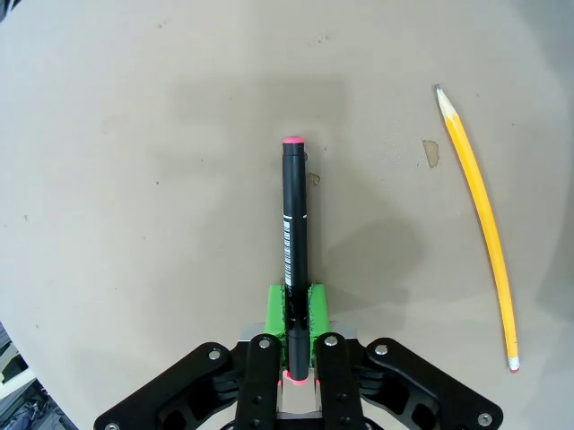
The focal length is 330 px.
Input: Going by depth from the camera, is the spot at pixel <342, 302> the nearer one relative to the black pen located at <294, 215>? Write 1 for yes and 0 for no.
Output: 0
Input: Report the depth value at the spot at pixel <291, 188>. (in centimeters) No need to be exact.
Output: 14 cm.
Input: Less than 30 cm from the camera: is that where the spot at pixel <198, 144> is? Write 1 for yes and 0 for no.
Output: 1
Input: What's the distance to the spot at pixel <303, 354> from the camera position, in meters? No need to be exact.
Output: 0.15 m.
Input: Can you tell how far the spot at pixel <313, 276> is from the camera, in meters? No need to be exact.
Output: 0.16 m.
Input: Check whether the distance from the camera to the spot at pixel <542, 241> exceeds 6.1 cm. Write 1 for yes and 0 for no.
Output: 1
